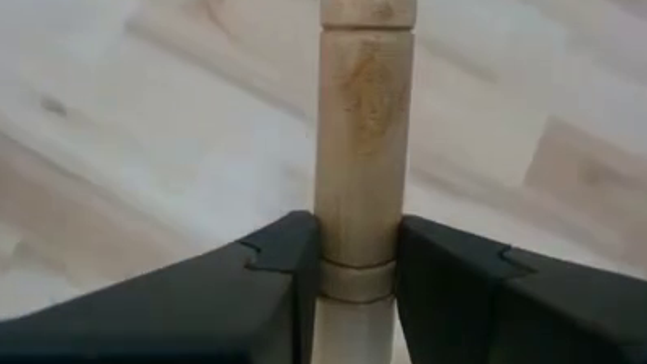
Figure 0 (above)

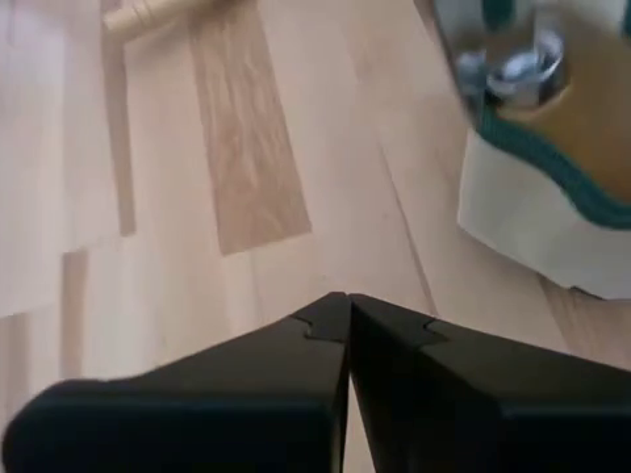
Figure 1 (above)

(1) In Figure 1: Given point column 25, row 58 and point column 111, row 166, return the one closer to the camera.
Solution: point column 111, row 166
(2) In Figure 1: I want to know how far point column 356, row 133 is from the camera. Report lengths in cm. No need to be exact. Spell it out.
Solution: twenty-two centimetres
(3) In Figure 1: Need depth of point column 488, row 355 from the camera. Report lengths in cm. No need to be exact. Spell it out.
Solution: five centimetres
